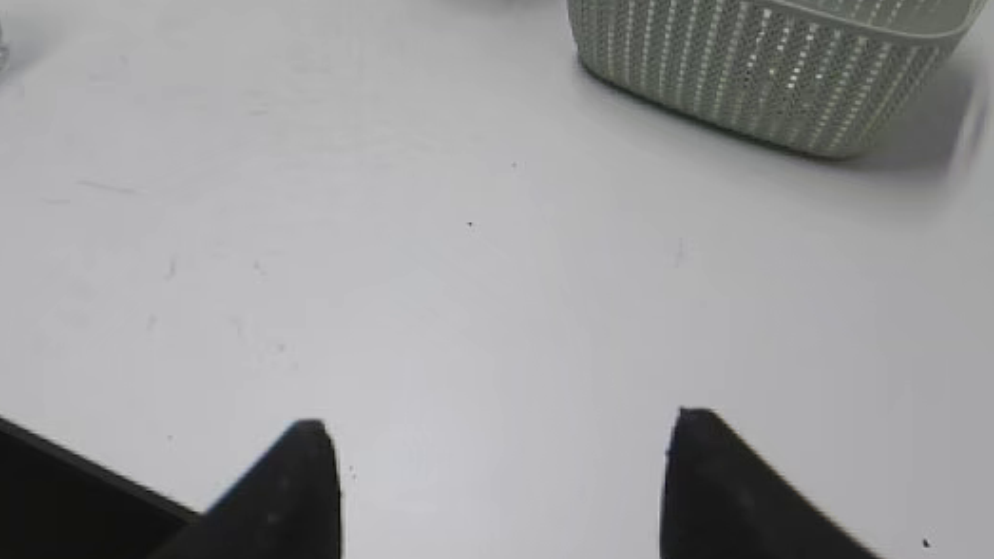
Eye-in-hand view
Q: How far across, left or right, is the basket seen at x=783, y=6 from the jaws (cm)? Leave out the unit. Use signs: + is left.
A: -12.8
Q: How far must the end effector move forward until its tips are level with the basket seen at x=783, y=6 (cm)? Leave out the unit.
A: 32.3
